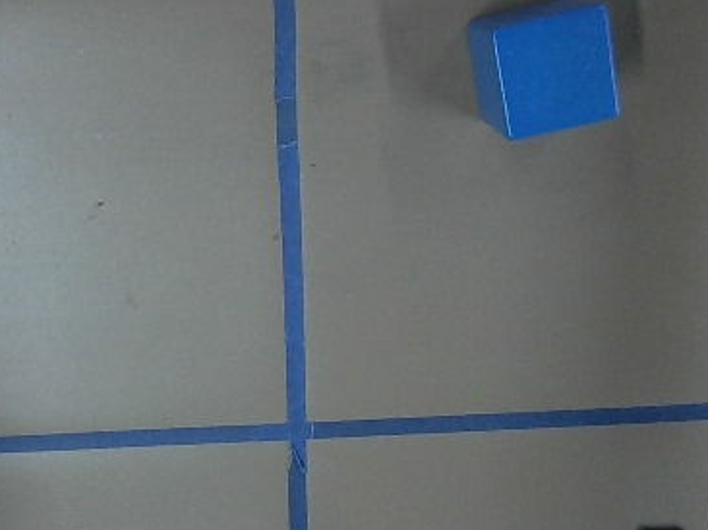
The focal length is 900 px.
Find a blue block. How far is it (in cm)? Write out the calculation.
Pixel: (544, 58)
Edge pixels: (534, 6), (556, 130)
Size in pixels = √((556 - 534)² + (130 - 6)²) = 126 px
Real size ≈ 5.4 cm
Distance = focal length × real size / size in pixels = 900 × 5.4 / 126 = 38.6 cm
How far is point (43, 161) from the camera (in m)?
0.434
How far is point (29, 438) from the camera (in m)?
0.477
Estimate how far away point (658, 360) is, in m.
0.473
